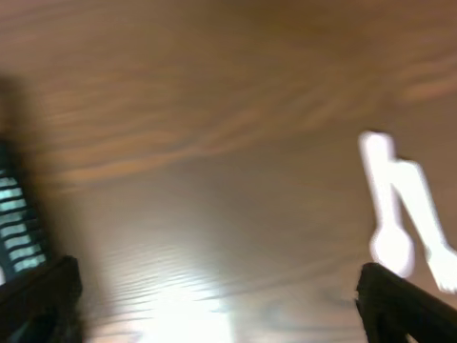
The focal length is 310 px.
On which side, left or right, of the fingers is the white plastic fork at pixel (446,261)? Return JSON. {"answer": "right"}
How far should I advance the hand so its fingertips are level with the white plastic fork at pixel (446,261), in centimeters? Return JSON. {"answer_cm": 20.1}
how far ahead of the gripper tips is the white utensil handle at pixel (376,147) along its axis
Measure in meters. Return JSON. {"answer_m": 0.251}
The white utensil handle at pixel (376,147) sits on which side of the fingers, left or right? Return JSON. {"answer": "right"}
